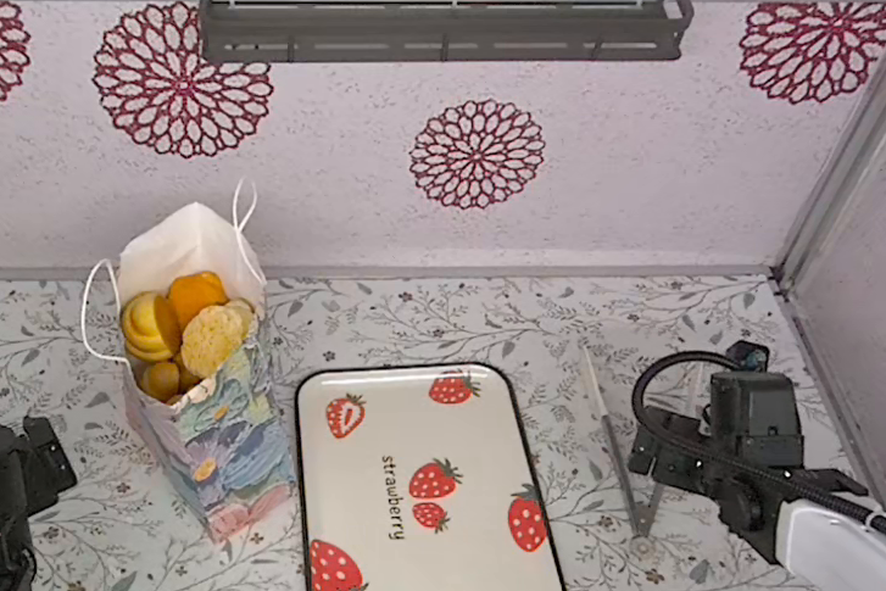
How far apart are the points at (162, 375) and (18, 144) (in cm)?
40.0
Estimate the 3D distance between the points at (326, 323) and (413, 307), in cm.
12.1
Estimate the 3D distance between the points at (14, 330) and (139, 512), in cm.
33.1
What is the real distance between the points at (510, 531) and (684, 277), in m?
0.493
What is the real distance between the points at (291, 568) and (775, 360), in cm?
67.4
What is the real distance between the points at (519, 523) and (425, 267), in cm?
43.0
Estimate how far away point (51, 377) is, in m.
1.135
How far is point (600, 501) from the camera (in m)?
1.021
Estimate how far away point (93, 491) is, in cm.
102.8
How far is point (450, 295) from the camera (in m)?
1.227
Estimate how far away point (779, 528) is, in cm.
64.7
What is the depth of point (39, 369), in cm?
114.4
